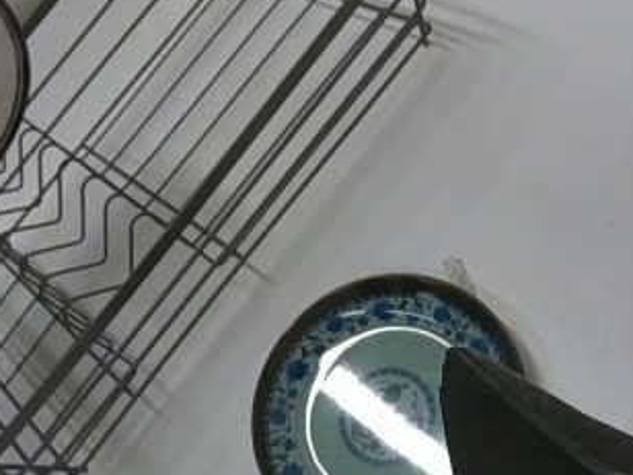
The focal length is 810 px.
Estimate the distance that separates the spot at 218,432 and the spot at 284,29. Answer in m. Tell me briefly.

I get 0.308 metres.

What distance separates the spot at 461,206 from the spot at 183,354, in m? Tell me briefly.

Roughly 0.196 metres in a straight line.

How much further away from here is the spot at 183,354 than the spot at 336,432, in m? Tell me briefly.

I'd say 0.072 metres.

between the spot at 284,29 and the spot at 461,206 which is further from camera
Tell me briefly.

The spot at 284,29 is the more distant one.

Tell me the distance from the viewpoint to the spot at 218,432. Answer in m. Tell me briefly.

That's 0.476 metres.

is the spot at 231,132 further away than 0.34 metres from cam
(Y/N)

Y

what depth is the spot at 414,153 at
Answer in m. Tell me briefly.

Roughly 0.514 metres.

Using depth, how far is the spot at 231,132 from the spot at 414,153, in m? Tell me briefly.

~0.146 metres

